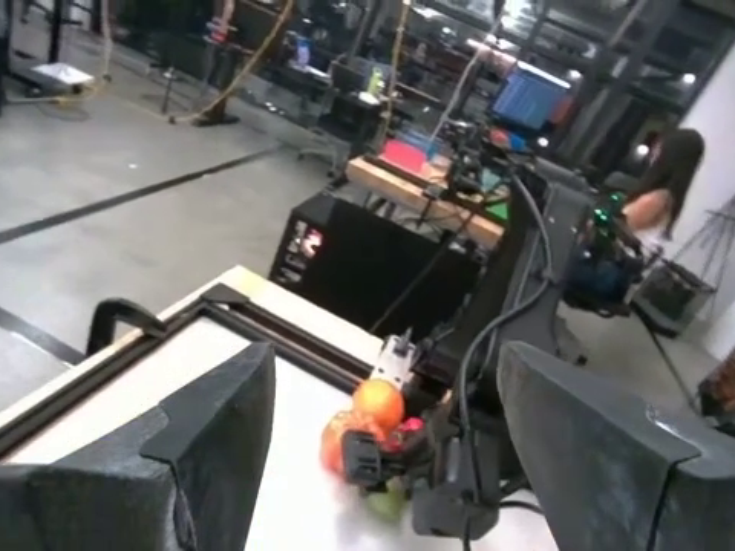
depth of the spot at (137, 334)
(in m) 0.652 meters
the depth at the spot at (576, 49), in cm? 425.4 centimeters
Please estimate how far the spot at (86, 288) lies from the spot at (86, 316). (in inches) 7.6 inches
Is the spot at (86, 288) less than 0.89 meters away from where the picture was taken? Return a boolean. False
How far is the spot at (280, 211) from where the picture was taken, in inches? 139.3 inches
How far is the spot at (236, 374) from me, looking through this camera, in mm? 86 millimeters
